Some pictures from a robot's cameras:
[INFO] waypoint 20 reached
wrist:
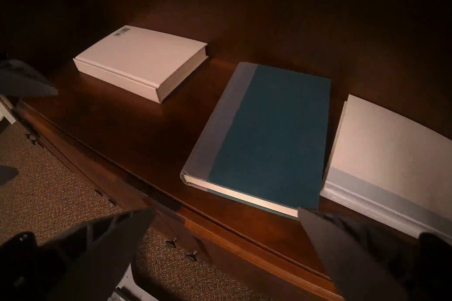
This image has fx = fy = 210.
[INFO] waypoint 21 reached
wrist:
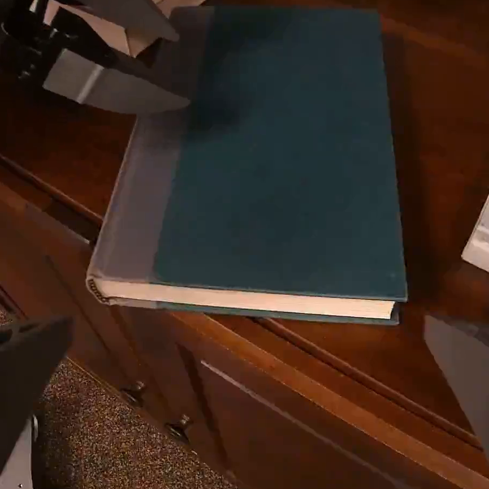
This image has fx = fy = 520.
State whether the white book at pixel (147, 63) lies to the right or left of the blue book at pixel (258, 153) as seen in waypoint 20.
left

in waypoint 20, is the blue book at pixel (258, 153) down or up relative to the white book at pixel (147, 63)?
down

